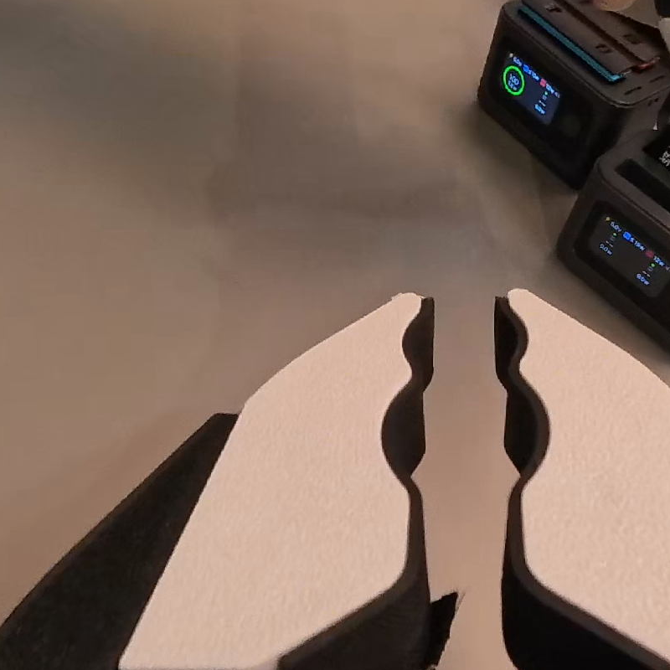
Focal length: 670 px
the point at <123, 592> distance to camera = 8 cm
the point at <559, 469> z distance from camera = 8 cm
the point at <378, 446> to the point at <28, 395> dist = 16 cm
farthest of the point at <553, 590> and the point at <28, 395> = The point at <28, 395>
